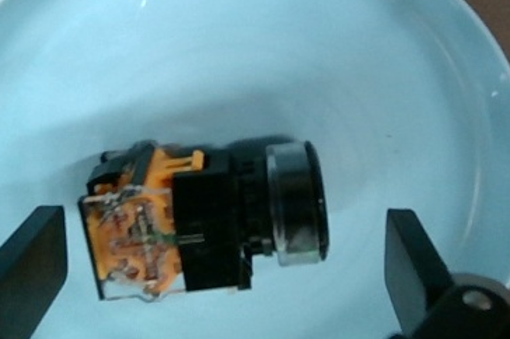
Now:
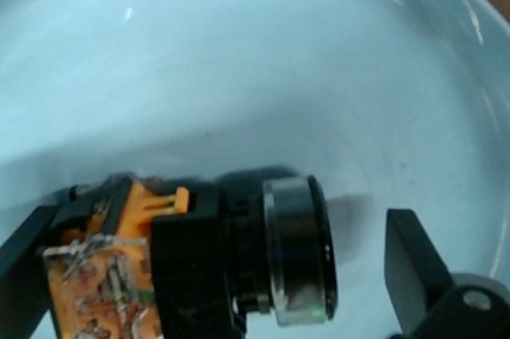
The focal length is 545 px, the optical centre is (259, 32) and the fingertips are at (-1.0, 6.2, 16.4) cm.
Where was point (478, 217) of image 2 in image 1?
[454, 183]
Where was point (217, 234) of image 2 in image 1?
[228, 188]
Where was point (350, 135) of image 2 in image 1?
[342, 108]
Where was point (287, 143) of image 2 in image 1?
[287, 115]
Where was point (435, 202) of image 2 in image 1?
[416, 169]
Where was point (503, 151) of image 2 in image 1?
[475, 127]
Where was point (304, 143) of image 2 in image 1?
[302, 115]
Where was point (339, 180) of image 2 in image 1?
[332, 145]
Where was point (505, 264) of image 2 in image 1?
[477, 224]
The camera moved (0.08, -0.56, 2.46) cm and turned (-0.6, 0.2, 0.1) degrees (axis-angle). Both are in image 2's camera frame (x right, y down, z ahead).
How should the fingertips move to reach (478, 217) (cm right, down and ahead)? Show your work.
In image 1: (454, 183)
Lens distortion: small
With the camera's turn undone = (454, 183) rotated by (0.6, -0.2, -0.1) degrees = (452, 176)
Parallax in y = 176 − 217 = -41 px
Pixels from centre = 176 − 32 = 144 px
Depth = (focal length × move down − pixels from centre × move ahead) / parallax = (545 × (-0.56) − 144 × 2.46) / (-41) = (-305.2 − 354.24) / (-41) = -659.44 / (-41) = 16.1 cm
Right of the camera = (x − centre x) × depth / focal length = (478 − 259) × 16.1 / 545 = 6.5 cm
Down from the camera = (y − centre y) × depth / focal length = (217 − 32) × 16.1 / 545 = 5.5 cm
From the fingertips = (right, down, depth) − fingertips = (6.5, 5.5, 16.1) − (-1.0, 6.2, 16.4) = (7.5, -0.7, -0.3) cm
Between the fingers? no
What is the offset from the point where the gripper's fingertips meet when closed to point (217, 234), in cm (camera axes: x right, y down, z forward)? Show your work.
In image 1: (228, 188)
Lens distortion: small
With the camera's turn undone = (228, 188) rotated by (0.6, -0.2, -0.1) degrees = (226, 182)
Parallax in y = 182 − 234 = -52 px
Pixels from centre = 182 − 32 = 150 px
Depth = (focal length × move down − pixels from centre × move ahead) / parallax = (545 × (-0.56) − 150 × 2.46) / (-52) = (-305.2 − 369) / (-52) = -674.2 / (-52) = 13.0 cm
Right of the camera = (x − centre x) × depth / focal length = (217 − 259) × 13.0 / 545 = -1.0 cm
Down from the camera = (y − centre y) × depth / focal length = (234 − 32) × 13.0 / 545 = 4.8 cm
From the fingertips = (right, down, depth) − fingertips = (-1.0, 4.8, 13.0) − (-1.0, 6.2, 16.4) = (0.0, -1.4, -3.4) cm
Between the fingers? maybe
